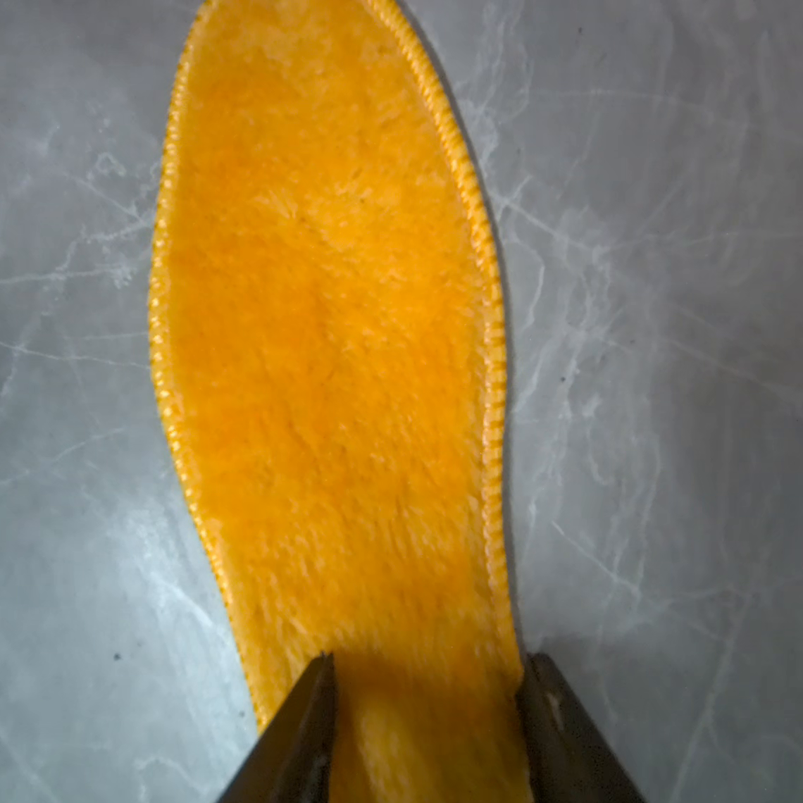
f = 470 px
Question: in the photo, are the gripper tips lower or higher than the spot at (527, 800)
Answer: higher

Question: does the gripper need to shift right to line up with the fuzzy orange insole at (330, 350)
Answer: no

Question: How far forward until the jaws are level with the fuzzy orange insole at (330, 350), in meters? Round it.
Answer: about 0.04 m

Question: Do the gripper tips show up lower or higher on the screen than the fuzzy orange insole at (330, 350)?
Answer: lower

